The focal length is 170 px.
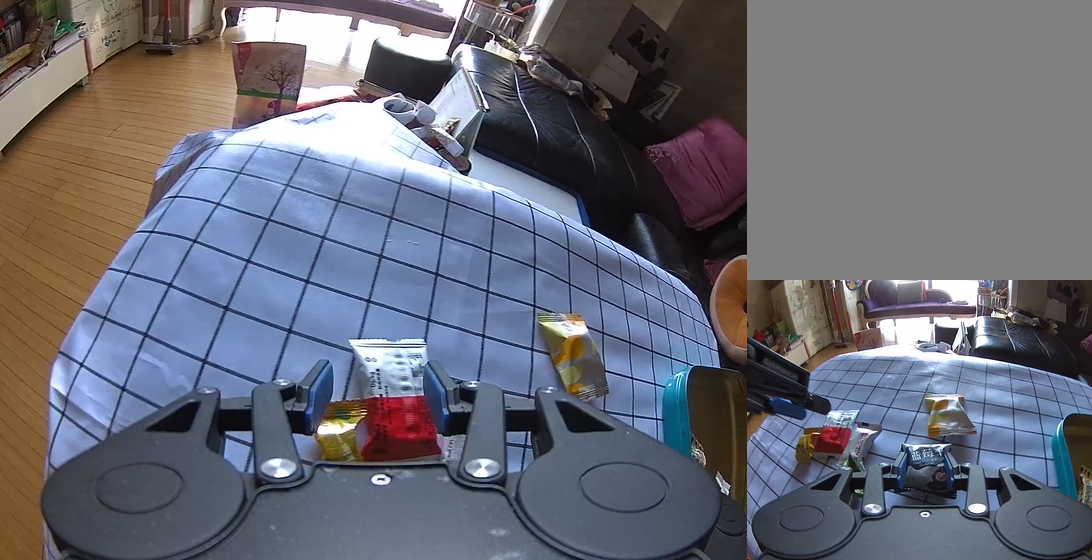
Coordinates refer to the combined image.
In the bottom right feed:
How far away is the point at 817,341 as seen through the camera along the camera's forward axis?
6.738ft

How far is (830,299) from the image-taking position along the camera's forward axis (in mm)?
1796

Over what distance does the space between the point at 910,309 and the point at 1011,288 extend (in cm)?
127.6

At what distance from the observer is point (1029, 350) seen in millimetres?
863

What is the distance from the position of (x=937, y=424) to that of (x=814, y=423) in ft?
0.588

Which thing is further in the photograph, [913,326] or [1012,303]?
[913,326]

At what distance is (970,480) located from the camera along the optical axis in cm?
7.6

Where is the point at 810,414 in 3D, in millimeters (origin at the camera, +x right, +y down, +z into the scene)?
(-173, -7, 245)

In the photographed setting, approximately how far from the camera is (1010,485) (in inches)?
2.60

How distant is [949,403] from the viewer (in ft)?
0.674

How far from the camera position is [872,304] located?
207.9 cm

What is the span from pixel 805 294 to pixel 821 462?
2.598 metres

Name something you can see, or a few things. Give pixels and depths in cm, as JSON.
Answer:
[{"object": "teal tin", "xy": [1060, 450], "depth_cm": 13.7}]

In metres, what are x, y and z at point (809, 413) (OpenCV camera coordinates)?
(-0.176, -0.009, 0.247)

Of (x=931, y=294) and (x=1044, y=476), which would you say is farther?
(x=931, y=294)

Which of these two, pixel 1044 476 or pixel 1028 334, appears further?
pixel 1028 334

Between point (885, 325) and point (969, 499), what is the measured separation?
10.122 feet

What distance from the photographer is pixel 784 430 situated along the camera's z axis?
8.86 inches
